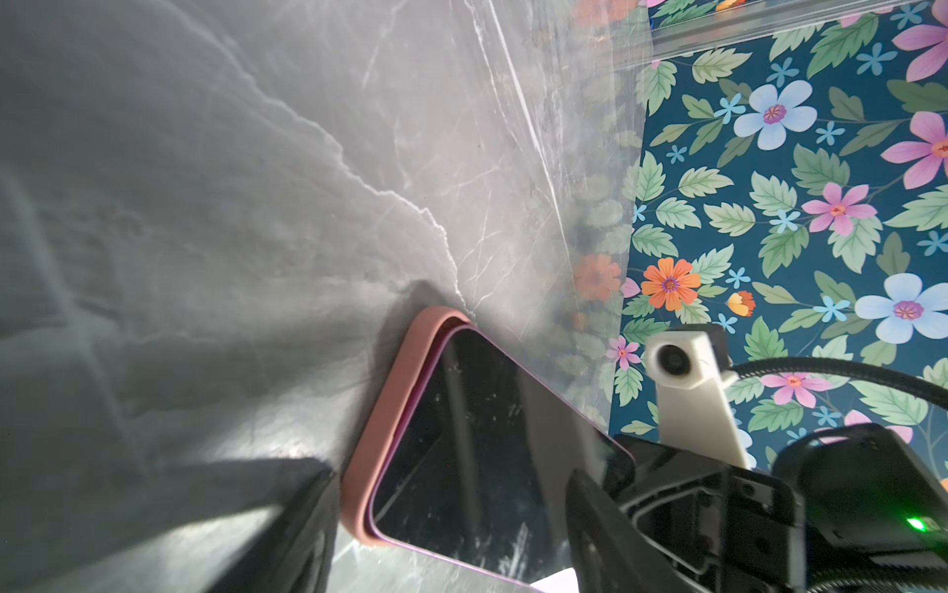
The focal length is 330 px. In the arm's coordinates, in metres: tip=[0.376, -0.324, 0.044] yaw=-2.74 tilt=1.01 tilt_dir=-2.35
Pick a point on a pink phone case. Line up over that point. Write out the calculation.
Pink phone case: pixel (436, 319)
Spot straight below the gripper: (407, 470)
Gap right in the image ~ 0.020 m
Gap up in the image ~ 0.042 m
Image right, in the arm's axes = (cos(yaw), sin(yaw)) = (cos(-2.74), sin(-2.74)) = (-0.920, -0.391)
Image up, in the arm's axes = (-sin(yaw), cos(yaw)) = (0.391, -0.920)
Move = gap right * image right + gap up * image up = 0.020 * (-0.920, -0.391) + 0.042 * (0.391, -0.920) = (-0.002, -0.046) m
Goal = tip + move = (0.376, -0.324) + (-0.002, -0.046) = (0.374, -0.370) m
Length of the move = sqrt((-0.002)**2 + (-0.046)**2) = 0.046 m
Lined up before moving (within 0.02 m)? 0.046 >= 0.02, so no
